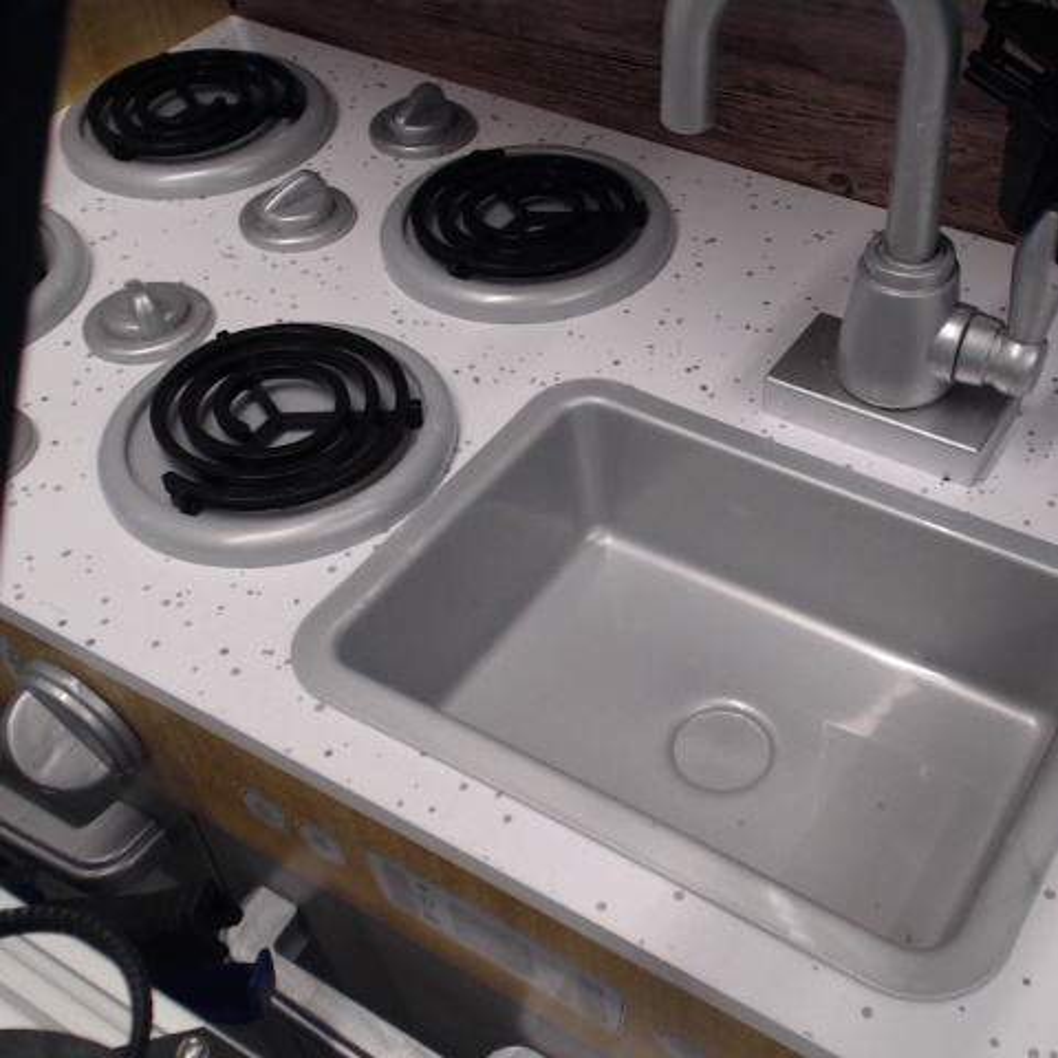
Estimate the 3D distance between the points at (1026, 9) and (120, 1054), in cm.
37.6
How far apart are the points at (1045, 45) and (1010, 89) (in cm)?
2.2
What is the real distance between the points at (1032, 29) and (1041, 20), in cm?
0.5
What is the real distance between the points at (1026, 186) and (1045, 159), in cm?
1.2
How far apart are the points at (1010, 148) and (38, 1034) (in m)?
0.364
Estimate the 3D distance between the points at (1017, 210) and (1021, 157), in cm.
2.3
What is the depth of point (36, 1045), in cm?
26.1
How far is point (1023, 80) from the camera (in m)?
0.431
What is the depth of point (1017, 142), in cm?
43.2
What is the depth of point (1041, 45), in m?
0.413
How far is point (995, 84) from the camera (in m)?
0.436
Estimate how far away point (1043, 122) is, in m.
0.420
